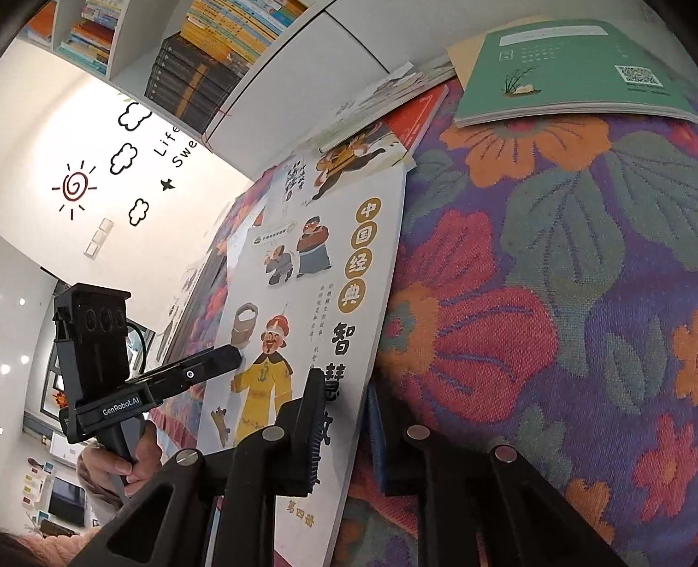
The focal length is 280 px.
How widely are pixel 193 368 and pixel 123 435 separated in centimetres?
10.2

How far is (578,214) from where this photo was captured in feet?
0.269

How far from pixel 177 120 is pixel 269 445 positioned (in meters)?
0.814

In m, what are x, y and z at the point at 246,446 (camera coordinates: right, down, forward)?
(-0.029, 0.045, 0.066)

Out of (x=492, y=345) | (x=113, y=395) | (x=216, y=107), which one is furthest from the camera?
(x=216, y=107)

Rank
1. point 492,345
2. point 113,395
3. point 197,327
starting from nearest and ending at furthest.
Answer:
1. point 492,345
2. point 113,395
3. point 197,327

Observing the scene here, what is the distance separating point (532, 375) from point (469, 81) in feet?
0.690

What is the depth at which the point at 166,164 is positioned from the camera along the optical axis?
4.803ft

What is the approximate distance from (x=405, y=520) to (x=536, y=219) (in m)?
0.124

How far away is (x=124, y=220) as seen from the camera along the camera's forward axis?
4.166 feet

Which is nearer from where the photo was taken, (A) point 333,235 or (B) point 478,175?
(B) point 478,175

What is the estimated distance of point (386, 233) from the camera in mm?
149

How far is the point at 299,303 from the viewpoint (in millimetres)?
170

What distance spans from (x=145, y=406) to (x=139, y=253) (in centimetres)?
165.8

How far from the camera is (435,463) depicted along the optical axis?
60 millimetres

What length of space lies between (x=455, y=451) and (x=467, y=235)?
89 mm

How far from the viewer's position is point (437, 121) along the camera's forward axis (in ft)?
0.606

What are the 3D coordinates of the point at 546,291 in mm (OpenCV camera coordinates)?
(68, 1, 81)

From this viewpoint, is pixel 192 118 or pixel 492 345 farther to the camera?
pixel 192 118

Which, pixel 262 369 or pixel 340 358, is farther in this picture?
pixel 262 369

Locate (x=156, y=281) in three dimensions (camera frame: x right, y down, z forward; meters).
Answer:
(-1.136, -0.031, 1.401)

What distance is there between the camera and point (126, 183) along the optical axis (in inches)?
49.95

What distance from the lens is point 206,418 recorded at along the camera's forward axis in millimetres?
190
